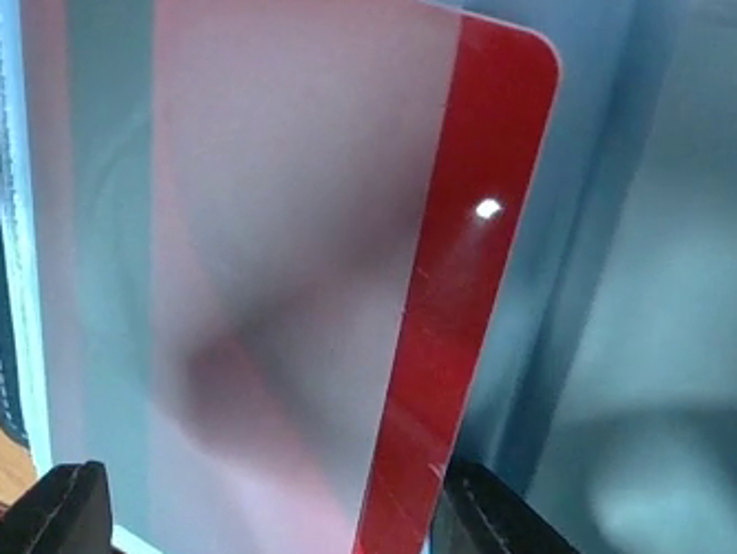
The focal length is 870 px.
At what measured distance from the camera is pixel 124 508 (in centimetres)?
12.3

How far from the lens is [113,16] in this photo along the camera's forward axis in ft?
0.27

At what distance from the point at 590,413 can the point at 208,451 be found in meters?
0.05

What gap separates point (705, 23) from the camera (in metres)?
0.07

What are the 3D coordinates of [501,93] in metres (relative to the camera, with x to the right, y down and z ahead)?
(0.010, -0.014, 0.068)

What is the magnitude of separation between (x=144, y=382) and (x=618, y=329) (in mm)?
56

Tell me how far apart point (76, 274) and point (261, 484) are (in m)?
0.03

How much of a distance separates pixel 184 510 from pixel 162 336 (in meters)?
0.03

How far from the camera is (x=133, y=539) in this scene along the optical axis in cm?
12.7

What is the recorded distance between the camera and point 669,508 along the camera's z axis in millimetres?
90

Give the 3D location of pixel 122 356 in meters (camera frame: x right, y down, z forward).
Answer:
(-0.031, 0.010, 0.106)

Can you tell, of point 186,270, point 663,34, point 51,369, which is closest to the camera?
point 663,34

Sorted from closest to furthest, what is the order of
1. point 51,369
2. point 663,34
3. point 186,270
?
point 663,34 → point 186,270 → point 51,369

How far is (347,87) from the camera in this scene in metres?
0.07

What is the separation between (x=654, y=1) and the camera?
0.07 m

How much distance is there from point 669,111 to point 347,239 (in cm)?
2.9

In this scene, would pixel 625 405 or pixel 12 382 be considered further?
pixel 12 382

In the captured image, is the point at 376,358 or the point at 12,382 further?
the point at 12,382

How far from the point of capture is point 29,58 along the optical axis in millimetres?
89

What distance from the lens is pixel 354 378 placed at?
0.09m

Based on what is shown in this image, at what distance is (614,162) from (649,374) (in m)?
0.02

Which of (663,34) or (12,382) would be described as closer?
(663,34)

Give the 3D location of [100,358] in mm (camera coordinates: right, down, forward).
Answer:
(-34, 10, 109)
